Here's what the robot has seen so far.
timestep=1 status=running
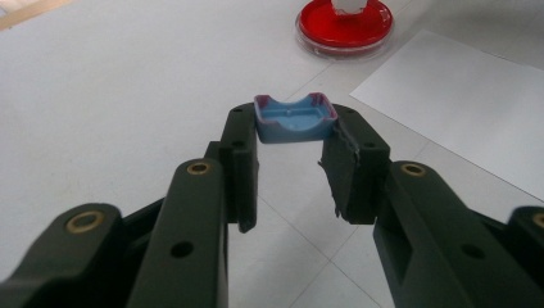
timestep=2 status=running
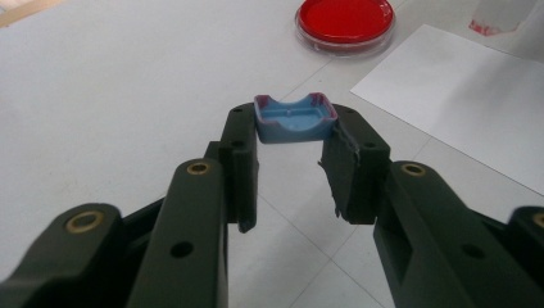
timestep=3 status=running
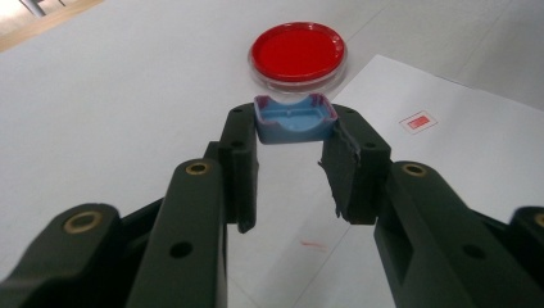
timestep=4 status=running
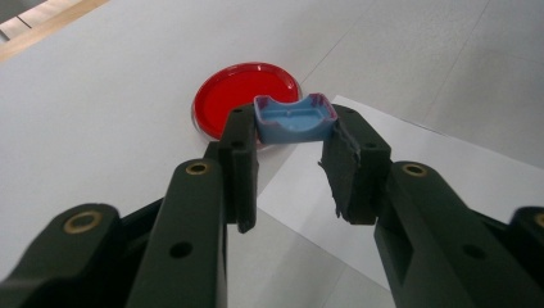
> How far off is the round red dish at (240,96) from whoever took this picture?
about 20.2 centimeters
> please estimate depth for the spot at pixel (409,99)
about 19.9 centimeters
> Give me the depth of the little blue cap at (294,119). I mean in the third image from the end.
about 8.4 centimeters
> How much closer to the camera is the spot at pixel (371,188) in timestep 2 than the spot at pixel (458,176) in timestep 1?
7.5 centimeters
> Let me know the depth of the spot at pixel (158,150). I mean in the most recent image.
about 19.9 centimeters
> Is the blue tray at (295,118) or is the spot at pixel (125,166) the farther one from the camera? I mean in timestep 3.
the spot at pixel (125,166)
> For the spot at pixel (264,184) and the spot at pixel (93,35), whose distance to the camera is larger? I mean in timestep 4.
the spot at pixel (93,35)
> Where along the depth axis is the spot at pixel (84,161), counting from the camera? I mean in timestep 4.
about 20.1 centimeters
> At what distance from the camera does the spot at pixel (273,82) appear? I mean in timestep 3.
about 21.0 centimeters
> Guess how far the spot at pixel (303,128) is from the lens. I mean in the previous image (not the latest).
about 8.0 centimeters
